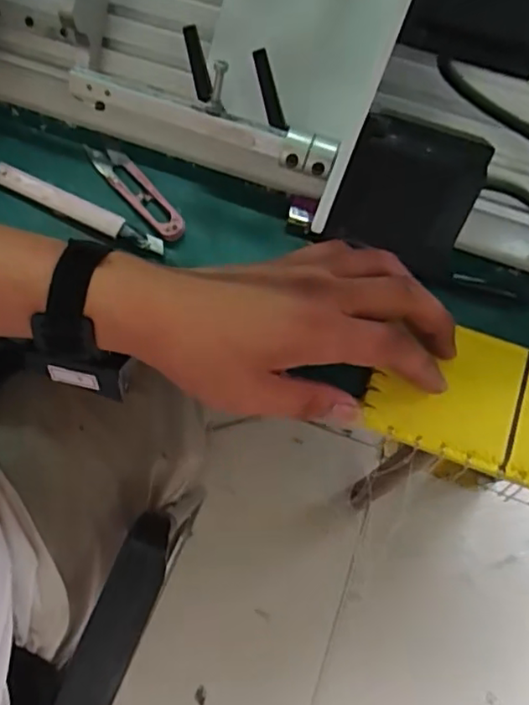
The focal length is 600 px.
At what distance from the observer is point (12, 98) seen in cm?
41.4

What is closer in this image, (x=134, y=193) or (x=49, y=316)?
(x=49, y=316)

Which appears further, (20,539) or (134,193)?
(20,539)

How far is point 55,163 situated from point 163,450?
26.3 cm

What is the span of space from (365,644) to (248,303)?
897 millimetres

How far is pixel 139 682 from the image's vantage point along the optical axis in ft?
3.26

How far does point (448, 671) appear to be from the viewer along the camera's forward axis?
105.2cm

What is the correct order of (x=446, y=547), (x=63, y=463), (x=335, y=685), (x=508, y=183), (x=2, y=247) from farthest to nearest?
(x=446, y=547) > (x=335, y=685) > (x=63, y=463) > (x=508, y=183) > (x=2, y=247)

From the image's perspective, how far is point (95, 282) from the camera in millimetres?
325

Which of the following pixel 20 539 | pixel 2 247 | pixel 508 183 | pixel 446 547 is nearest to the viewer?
pixel 2 247

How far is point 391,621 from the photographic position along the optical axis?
1063 millimetres

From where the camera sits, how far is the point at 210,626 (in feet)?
3.40

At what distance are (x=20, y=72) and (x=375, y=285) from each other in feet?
0.92

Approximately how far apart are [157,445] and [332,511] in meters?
0.62

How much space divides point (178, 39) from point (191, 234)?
0.12m

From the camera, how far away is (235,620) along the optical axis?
104.0 cm

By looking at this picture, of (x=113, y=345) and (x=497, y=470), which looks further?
(x=497, y=470)

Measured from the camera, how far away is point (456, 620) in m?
1.06

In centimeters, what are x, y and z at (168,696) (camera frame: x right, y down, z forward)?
(-16.6, 56.1, 99.8)

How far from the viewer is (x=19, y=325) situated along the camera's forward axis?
0.33 metres

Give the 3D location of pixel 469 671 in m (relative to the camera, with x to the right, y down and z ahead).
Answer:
(0.319, 0.513, 1.054)

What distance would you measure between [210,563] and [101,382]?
761mm

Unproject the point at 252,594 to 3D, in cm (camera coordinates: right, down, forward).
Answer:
(-3.0, 41.1, 105.3)
